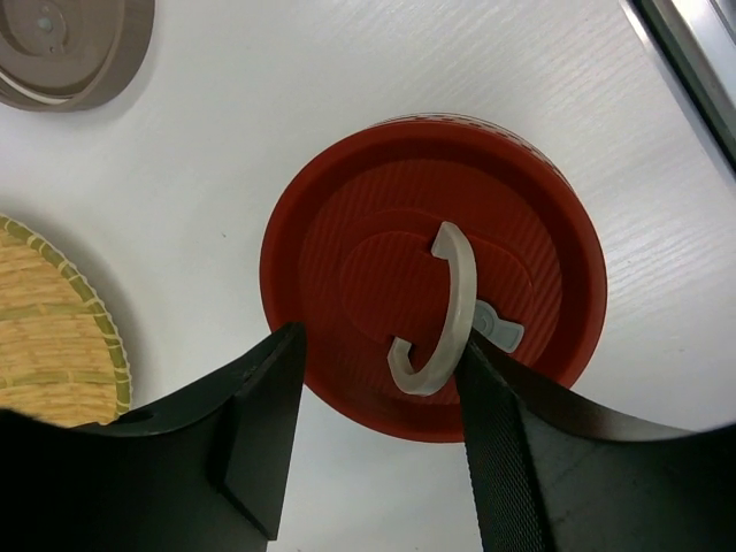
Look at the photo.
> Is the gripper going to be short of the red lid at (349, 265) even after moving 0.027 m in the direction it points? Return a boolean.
false
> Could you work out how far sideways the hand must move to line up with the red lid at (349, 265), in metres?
0.009 to the left
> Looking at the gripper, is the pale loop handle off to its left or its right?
right
